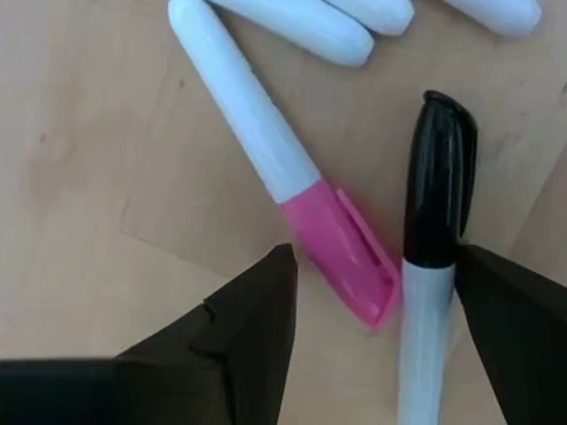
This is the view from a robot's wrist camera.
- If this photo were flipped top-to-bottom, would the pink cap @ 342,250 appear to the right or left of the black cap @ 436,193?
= left
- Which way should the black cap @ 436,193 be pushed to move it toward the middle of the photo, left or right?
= left
